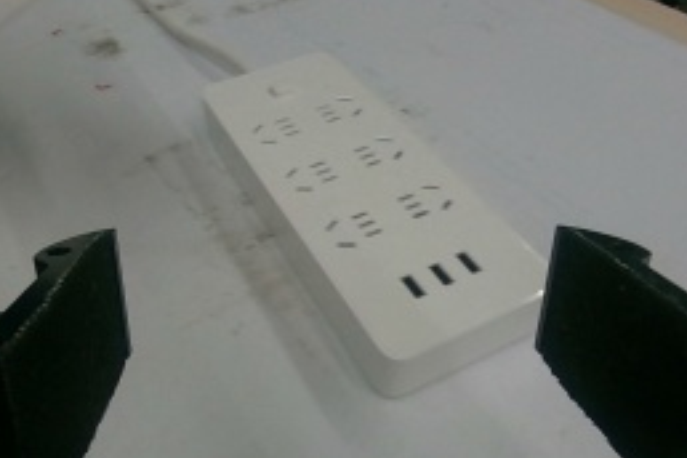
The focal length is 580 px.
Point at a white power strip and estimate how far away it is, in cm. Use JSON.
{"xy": [419, 270], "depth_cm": 24.5}
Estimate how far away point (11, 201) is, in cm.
33.1
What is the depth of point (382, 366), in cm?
22.7
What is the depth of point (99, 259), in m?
0.102
